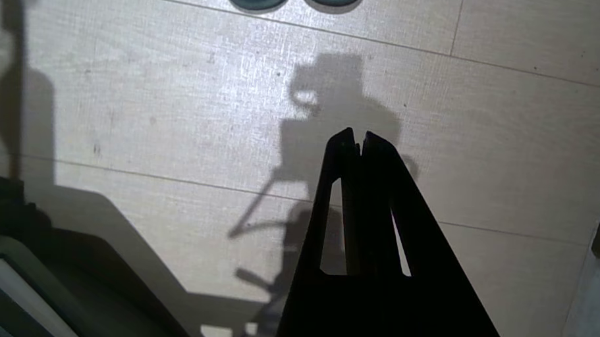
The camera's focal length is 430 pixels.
Q: The spot at x=25, y=323 or the spot at x=396, y=5: which one is farther away from the camera? Format: JSON
A: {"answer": "spot at x=396, y=5"}
Q: What is the depth value of the spot at x=159, y=274, in centimeters? A rough figure will do. Format: JSON
A: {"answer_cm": 53}
Q: Under 72 cm from the camera, the spot at x=100, y=151? Format: JSON
A: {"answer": true}
Q: From this vantage point, how far off is the spot at x=580, y=257, in centimeters? A rough figure will do. Format: JSON
A: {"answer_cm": 53}
Q: what depth is the spot at x=261, y=68 at
(Unit: centimeters) A rough figure will do. Format: JSON
A: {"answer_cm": 48}
Q: what is distance of the spot at x=192, y=202 to the camera
(Unit: centimeters) A rough figure will do. Format: JSON
A: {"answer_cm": 51}
Q: need distance the spot at x=396, y=5 to the spot at x=261, y=68
(Unit: centimeters) A rough figure will do. Format: JSON
A: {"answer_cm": 17}
